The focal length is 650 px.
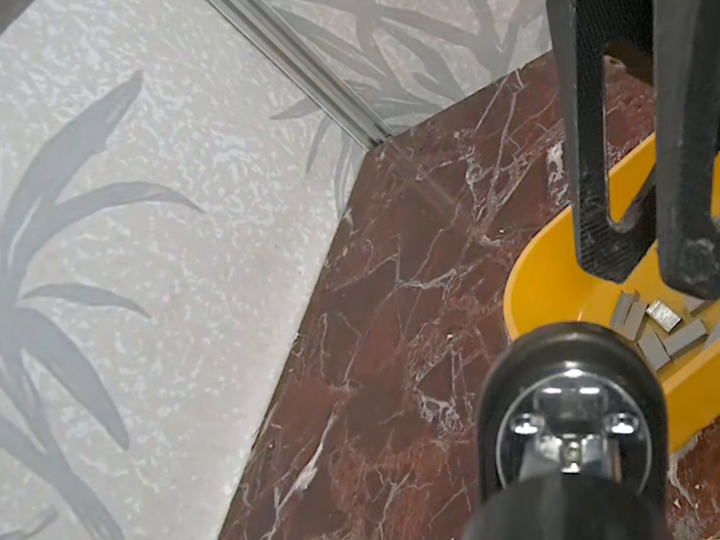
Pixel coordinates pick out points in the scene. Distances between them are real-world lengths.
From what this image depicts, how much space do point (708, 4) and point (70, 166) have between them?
69.5 centimetres

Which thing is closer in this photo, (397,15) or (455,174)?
(455,174)

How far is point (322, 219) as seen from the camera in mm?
899

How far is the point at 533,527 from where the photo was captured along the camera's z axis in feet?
0.229

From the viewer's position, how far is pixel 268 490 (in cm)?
63.8

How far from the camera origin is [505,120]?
69.2cm

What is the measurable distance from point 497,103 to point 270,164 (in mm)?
292

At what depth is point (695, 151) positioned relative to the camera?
4.69 inches

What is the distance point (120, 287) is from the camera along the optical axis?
722 millimetres

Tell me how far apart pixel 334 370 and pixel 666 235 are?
55.6cm

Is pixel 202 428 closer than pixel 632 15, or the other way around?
pixel 632 15

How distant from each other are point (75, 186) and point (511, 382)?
67.8 centimetres

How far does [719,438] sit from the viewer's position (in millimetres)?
320

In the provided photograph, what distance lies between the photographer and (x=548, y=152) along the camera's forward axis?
0.598 m

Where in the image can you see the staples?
[686,341]

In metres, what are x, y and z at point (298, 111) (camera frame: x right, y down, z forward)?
(-0.067, -0.195, 0.927)

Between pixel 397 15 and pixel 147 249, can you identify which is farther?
pixel 397 15

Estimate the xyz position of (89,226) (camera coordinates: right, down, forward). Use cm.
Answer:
(-23.2, -3.8, 72.2)
